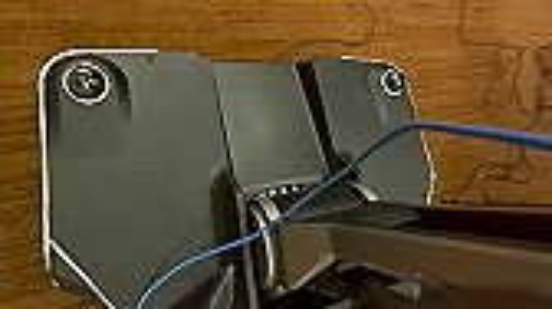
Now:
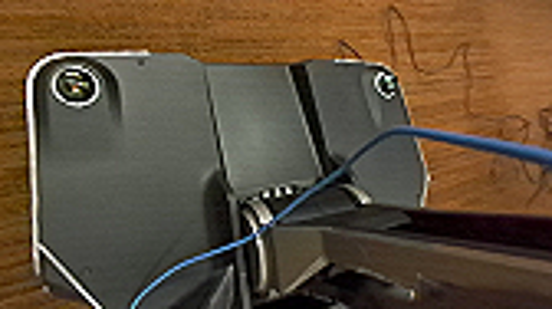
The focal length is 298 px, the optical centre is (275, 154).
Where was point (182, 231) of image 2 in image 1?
[190, 228]
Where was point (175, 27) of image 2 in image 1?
[184, 26]
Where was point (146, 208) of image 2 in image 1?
[154, 205]
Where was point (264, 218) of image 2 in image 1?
[271, 215]
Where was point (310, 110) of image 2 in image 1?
[317, 107]
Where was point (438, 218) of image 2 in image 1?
[448, 217]
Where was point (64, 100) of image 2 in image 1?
[74, 96]
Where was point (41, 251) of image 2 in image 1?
[51, 247]
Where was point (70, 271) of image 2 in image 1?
[81, 267]
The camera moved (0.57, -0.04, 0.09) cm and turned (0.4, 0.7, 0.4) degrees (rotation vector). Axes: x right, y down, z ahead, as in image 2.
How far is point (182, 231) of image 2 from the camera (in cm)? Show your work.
In image 1: (190, 228)
Lens distortion: small
With the camera's turn undone = (190, 228) rotated by (-0.4, -0.7, -0.4) degrees = (186, 231)
Shift in x = 186 - 182 = 4 px, too small to triangulate
Depth by eye ≈ 39.0 cm
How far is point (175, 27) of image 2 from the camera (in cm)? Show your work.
In image 1: (184, 26)
Lens distortion: small
With the camera's turn undone = (184, 26) rotated by (-0.4, -0.7, -0.4) degrees = (179, 29)
Shift in x = 179 - 175 = 4 px, too small to triangulate
Depth by eye ≈ 70.1 cm
